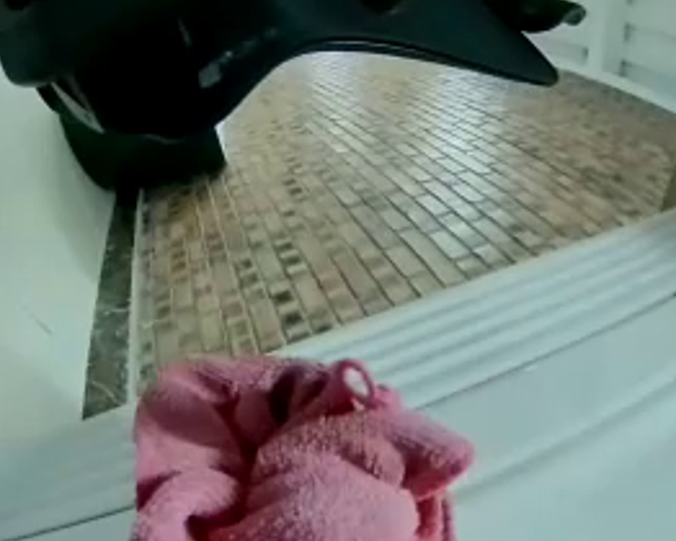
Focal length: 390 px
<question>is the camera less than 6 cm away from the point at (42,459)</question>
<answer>nope</answer>
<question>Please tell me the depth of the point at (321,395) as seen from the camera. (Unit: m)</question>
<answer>0.096</answer>
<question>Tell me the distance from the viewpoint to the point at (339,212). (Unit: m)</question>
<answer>1.168</answer>
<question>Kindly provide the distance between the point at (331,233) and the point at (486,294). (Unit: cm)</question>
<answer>93.0</answer>
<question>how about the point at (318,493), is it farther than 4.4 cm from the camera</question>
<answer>yep</answer>
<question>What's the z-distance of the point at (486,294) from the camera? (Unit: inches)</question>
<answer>6.7</answer>
